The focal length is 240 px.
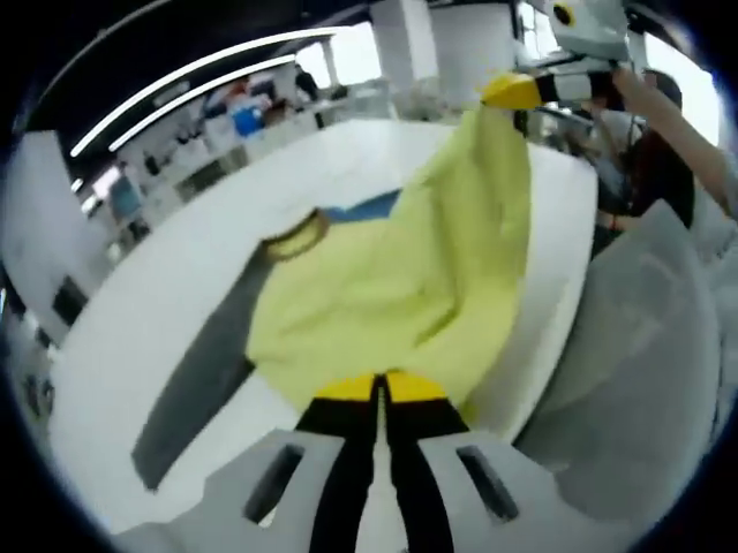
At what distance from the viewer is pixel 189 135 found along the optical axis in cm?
343.0

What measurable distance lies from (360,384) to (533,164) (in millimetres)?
683

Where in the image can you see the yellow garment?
(403, 282)

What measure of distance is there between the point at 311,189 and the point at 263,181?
0.868 feet

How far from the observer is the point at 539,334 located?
22.4 cm

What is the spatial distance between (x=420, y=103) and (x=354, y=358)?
359.3cm

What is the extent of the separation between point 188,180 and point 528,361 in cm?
346.0

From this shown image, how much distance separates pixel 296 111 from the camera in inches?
83.59

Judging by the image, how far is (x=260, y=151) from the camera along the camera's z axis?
196.3 cm

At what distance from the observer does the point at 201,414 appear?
20.7cm

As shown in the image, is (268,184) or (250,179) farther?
(250,179)

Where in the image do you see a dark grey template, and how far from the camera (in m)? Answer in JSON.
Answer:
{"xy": [203, 369], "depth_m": 0.254}

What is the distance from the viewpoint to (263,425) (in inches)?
7.94

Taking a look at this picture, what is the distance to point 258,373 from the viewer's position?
0.809ft

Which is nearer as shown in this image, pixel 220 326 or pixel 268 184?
pixel 220 326

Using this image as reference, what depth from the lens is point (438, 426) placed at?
63 mm

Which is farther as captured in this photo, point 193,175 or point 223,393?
point 193,175

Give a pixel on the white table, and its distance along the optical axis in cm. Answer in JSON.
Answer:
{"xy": [173, 310], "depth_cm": 34.8}

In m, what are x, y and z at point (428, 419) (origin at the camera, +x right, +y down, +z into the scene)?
(0.016, 0.049, 0.068)

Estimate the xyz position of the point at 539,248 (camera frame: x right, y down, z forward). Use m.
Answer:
(0.245, -0.033, 0.314)
